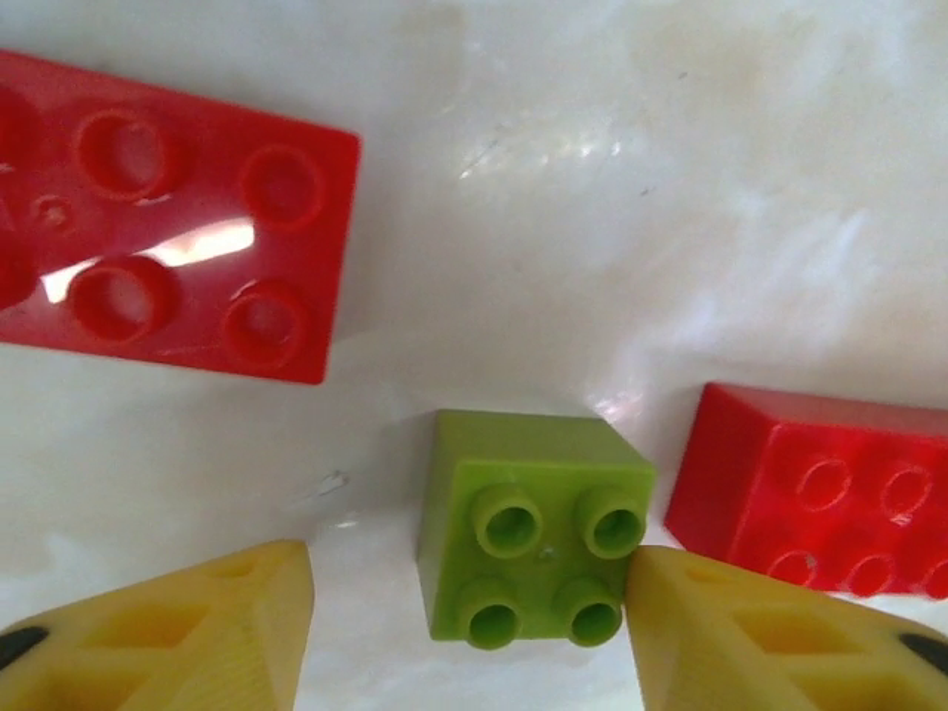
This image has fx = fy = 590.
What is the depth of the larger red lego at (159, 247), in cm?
6.8
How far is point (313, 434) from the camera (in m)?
0.096
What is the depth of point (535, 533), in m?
0.085
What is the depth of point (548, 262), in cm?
9.5
